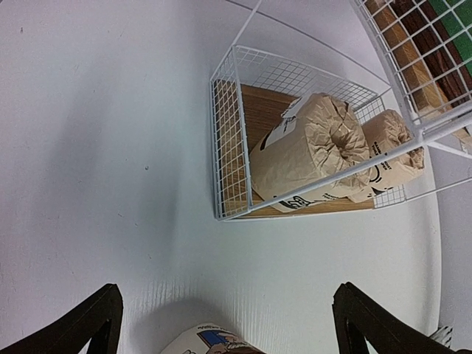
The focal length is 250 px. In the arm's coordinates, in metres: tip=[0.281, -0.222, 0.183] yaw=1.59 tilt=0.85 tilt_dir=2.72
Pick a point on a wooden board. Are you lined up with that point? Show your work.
Wooden board: pixel (264, 105)
Going straight down, the gripper lands at: (155, 267)
Offset right in the picture ≈ 0.138 m
Offset up in the picture ≈ 0.224 m
Picture right, in the arm's axes = (cos(yaw), sin(yaw)) = (cos(1.59), sin(1.59)) = (-0.019, 1.000)
Picture up, in the arm's axes = (-sin(yaw), cos(yaw)) = (-1.000, -0.019)
Move = offset right × picture right + offset up × picture up = 0.138 × (-0.019, 1.000) + 0.224 × (-1.000, -0.019) = (-0.227, 0.134) m
Goal = tip + move = (0.281, -0.222) + (-0.227, 0.134) = (0.054, -0.088) m
Length of the move = √((-0.227)² + 0.134²) = 0.264 m
Lined up (within 0.02 m)? 0.264 ≥ 0.02, so no
